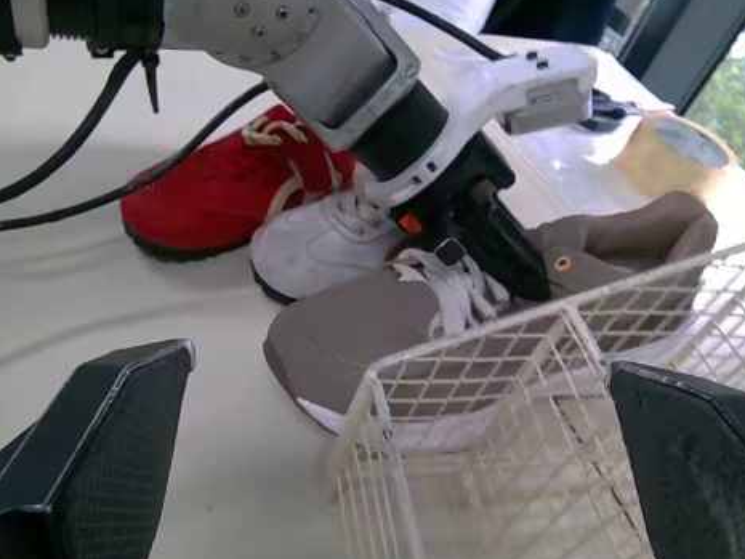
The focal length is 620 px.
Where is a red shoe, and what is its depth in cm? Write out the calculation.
Pixel: (269, 168)
Edges: (211, 144), (257, 227)
Apparent span = sqrt((257 - 211)**2 + (227 - 144)**2) = 95 px
Physical span ~ 5.7 cm
Depth = focal length * physical span / apparent span = 620 * 5.7 / 95 = 37.2 cm
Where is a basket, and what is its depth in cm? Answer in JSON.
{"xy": [483, 486], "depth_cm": 29.4}
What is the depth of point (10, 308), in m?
0.314
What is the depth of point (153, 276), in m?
0.349
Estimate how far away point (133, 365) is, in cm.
7.9
